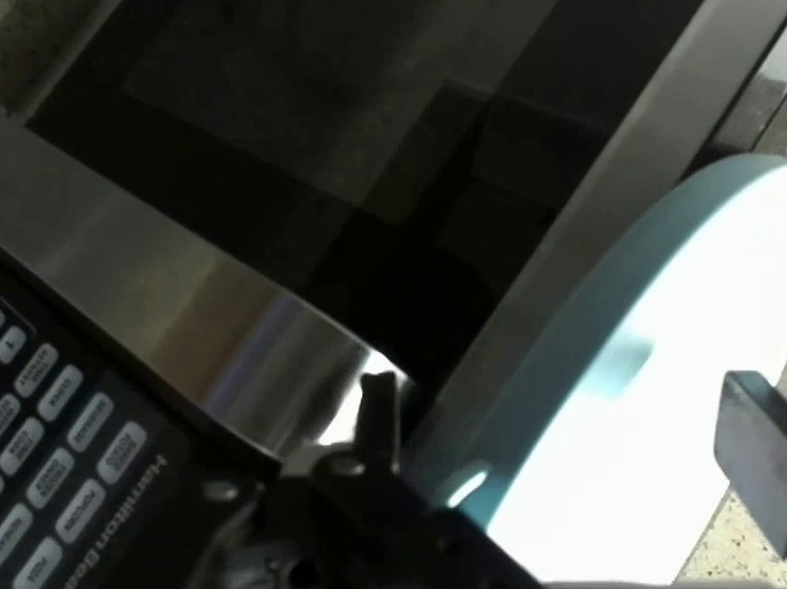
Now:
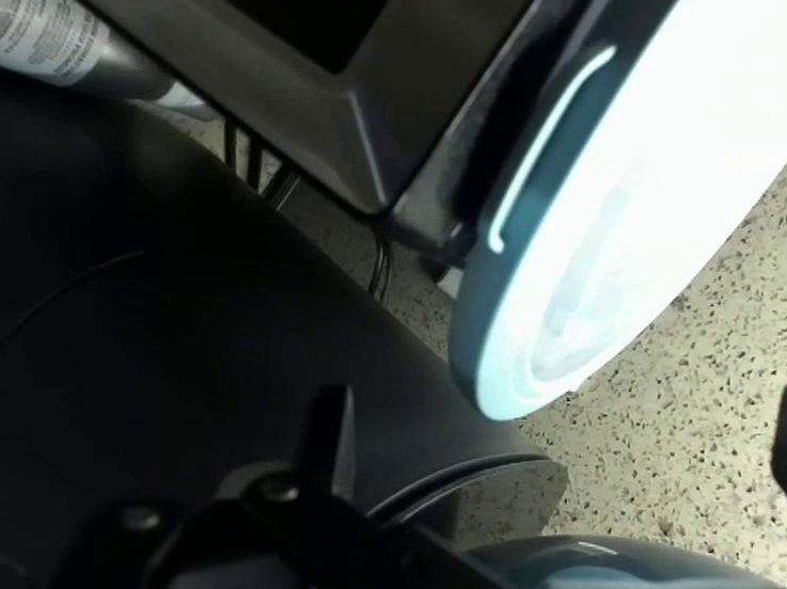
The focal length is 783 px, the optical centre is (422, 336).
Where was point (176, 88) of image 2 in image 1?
hidden
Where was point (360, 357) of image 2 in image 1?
out of view
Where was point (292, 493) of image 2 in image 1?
on the gripper
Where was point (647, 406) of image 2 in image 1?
out of view
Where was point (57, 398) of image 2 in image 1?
out of view
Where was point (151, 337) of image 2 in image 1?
out of view
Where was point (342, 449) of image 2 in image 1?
on the gripper
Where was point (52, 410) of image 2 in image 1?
out of view
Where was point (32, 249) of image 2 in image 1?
out of view
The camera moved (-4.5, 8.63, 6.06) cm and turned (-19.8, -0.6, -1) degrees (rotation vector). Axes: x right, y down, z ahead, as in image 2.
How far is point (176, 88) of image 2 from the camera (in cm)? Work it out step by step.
Same point in image 1: hidden, so can't triangulate
Estimated depth ≈ 38.5 cm
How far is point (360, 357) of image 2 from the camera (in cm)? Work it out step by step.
Same point in image 1: out of view, so can't triangulate
Estimated depth ≈ 29.6 cm
